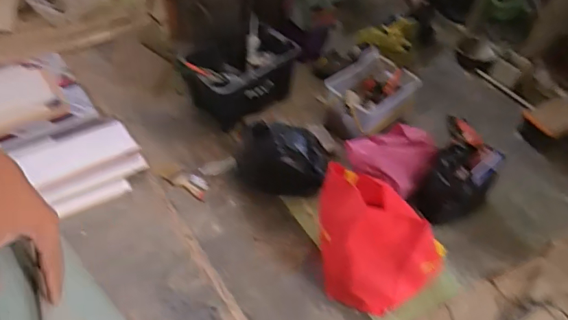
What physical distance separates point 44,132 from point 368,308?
4.505ft

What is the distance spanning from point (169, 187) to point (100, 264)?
0.350 metres

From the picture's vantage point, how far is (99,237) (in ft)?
5.008

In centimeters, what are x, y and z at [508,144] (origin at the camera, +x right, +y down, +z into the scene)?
(93.9, -6.5, 191.0)

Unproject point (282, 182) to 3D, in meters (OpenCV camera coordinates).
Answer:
(-0.006, 0.077, 1.573)

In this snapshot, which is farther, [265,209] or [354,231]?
[265,209]

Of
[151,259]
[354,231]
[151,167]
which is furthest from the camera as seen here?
[151,167]

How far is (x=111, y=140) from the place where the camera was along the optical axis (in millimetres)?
1713

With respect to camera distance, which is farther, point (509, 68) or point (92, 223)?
point (509, 68)

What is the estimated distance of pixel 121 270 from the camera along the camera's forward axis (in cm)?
144.3

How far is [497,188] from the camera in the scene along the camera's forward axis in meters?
1.706

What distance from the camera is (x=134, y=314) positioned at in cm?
136.0

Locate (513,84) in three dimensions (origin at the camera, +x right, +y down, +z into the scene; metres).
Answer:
(0.988, -0.324, 1.969)

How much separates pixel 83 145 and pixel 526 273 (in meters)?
1.608

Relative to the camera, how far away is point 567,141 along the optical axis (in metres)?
1.844

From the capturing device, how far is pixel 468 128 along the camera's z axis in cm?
184.9

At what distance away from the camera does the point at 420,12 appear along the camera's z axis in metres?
2.305

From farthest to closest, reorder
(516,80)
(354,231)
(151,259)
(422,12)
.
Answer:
(422,12), (516,80), (151,259), (354,231)

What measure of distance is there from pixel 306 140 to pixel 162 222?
56.7cm

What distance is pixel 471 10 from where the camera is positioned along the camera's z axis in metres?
2.214

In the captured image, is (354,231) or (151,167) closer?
(354,231)

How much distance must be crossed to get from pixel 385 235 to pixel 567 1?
58.63 inches

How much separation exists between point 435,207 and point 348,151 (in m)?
0.357
